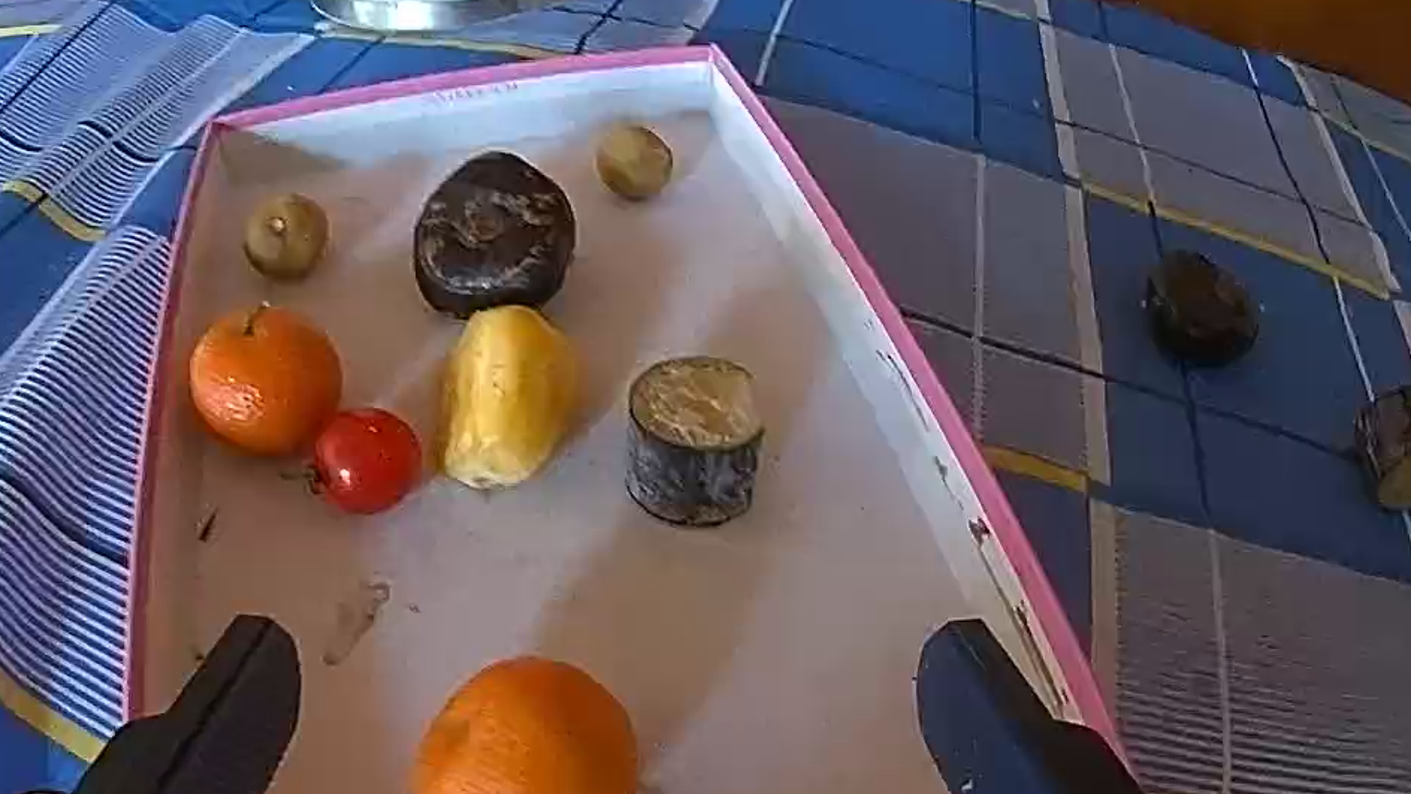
Suppose the dark cylindrical chunk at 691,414 leans over sideways onto the red tomato at 368,455. Which side of the dark cylindrical chunk should be propped, right or left, camera's view?
a: right b: left
b: left

If you traced a finger across the picture starting from its right side, would it hit the dark cylindrical chunk after the red tomato at 368,455?
a: yes b: no
b: no

If you crop this photo from the top edge downward, is the red tomato at 368,455 the last of the two to be cut away, compared with the large orange at 525,772?
a: no b: yes
a: no

